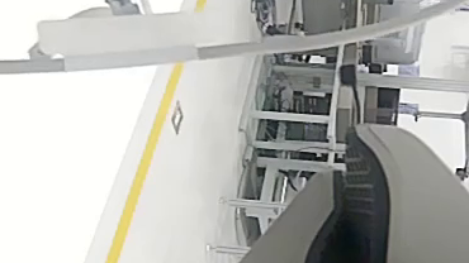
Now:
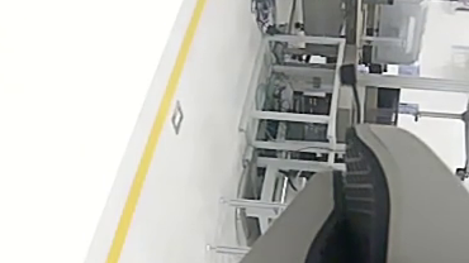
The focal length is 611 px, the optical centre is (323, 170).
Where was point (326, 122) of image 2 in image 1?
[326, 122]
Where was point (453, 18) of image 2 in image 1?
[453, 18]
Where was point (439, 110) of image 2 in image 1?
[439, 110]
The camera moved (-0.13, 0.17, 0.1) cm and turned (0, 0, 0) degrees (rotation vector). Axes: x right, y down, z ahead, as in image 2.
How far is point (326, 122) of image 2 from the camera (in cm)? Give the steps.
In image 1: (326, 122)
Lens distortion: small
Corrected for the turn = (326, 122) rotated by (0, 0, 0) degrees = (326, 122)
Parallax in x = 326 - 326 = 0 px, too small to triangulate
Depth by eye ≈ 417.5 cm
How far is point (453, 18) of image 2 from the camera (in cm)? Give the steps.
In image 1: (453, 18)
Lens distortion: small
Corrected for the turn = (453, 18) rotated by (0, 0, 0) degrees = (453, 18)
Parallax in x = 453 - 453 = 0 px, too small to triangulate
Depth by eye ≈ 658.5 cm
